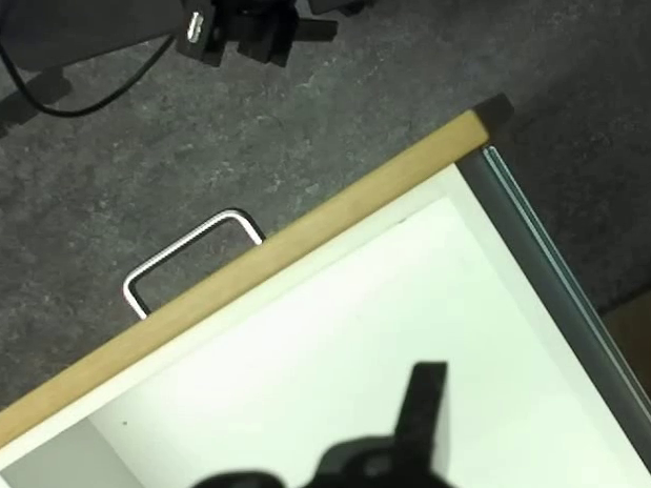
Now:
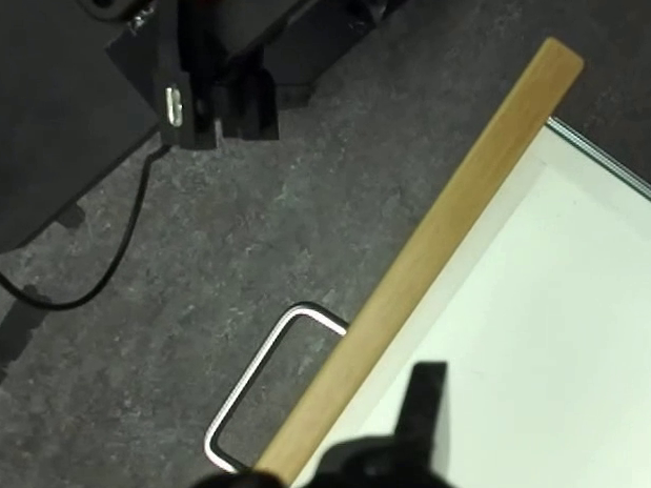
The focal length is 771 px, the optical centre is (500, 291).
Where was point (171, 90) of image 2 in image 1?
[197, 15]
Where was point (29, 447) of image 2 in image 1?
[3, 205]
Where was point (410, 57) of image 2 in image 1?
[467, 13]
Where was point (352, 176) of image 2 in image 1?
[375, 94]
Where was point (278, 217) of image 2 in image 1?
[296, 101]
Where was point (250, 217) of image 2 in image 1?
[273, 90]
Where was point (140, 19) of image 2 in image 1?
out of view
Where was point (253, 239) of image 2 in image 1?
[268, 111]
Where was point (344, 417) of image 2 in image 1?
[225, 309]
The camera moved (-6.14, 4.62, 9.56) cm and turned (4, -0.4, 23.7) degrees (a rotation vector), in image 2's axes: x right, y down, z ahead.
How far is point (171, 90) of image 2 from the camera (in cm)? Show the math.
In image 1: (197, 15)
Lens distortion: small
Corrected for the turn = (197, 15) rotated by (-4, 0.4, -23.7) degrees = (135, 213)
Parallax in y = 213 - 90 = 123 px
Pixels from centre = 213 - 291 = -78 px
Depth = (focal length * move down - pixels from centre * move ahead) / parallax = (771 * 4.62 - (-78) * 9.56) / 123 = (3562.02 - (-745.68)) / 123 = 4307.7 / 123 = 35.0 cm
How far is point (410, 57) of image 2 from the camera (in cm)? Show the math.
In image 1: (467, 13)
Lens distortion: small
Corrected for the turn = (467, 13) rotated by (-4, 0.4, -23.7) degrees = (377, 106)
Parallax in y = 106 - 57 = 49 px
Pixels from centre = 106 - 291 = -185 px
Depth = (focal length * move down - pixels from centre * move ahead) / parallax = (771 * 4.62 - (-185) * 9.56) / 49 = (3562.02 - (-1768.6)) / 49 = 5330.62 / 49 = 108.8 cm
